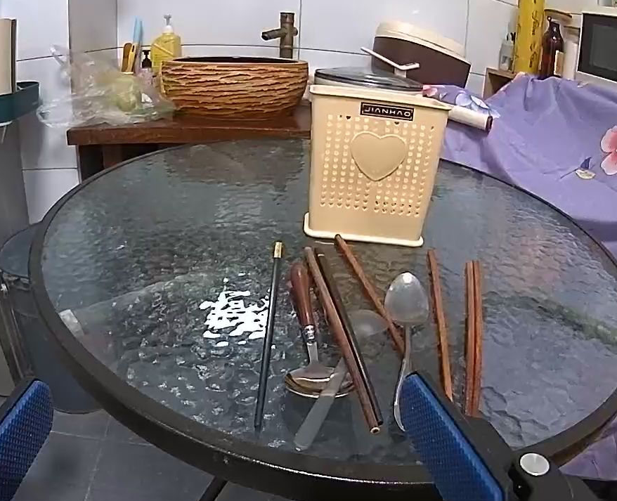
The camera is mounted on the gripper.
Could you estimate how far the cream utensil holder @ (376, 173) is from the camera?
43.0 cm
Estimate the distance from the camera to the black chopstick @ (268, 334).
31.0 cm
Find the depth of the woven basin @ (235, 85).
91.7 cm
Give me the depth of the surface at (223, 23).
121.2 cm
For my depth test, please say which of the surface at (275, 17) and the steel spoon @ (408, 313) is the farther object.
The surface at (275, 17)
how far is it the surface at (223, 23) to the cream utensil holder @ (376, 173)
106.0 cm
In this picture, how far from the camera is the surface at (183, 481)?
84.6 cm
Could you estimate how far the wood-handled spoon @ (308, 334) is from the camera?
30.7 cm
